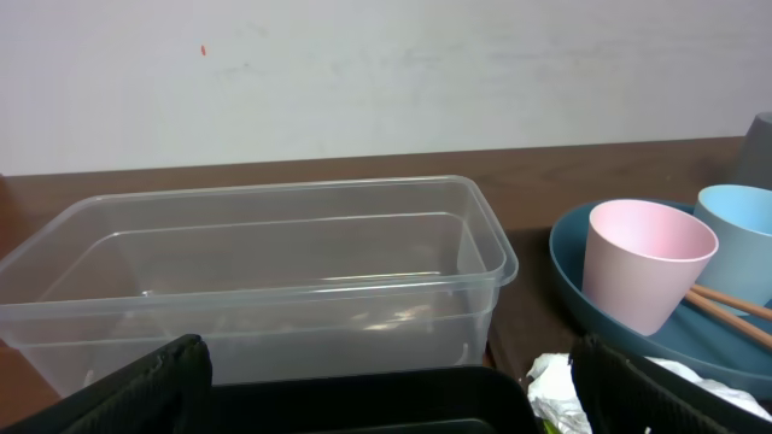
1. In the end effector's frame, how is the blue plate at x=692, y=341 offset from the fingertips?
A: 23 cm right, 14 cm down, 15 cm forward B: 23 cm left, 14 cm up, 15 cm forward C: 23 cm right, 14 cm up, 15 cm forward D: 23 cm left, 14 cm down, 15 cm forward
A
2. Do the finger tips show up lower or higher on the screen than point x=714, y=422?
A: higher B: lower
A
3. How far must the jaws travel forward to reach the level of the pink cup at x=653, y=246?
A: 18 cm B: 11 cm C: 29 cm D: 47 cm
A
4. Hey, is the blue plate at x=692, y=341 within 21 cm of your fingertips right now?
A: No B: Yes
A
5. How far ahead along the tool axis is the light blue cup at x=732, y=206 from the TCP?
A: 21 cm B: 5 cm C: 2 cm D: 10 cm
A
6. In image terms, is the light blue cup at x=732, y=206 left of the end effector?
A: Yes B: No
B
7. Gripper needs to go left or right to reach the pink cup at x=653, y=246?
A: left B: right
B
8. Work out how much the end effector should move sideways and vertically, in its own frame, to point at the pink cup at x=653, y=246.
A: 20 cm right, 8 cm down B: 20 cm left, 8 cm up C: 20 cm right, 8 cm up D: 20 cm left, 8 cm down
A
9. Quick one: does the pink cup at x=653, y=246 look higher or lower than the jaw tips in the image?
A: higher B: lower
A
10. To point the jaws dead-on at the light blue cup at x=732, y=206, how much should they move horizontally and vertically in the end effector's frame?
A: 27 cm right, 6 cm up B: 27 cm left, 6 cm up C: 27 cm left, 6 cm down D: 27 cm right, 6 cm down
D
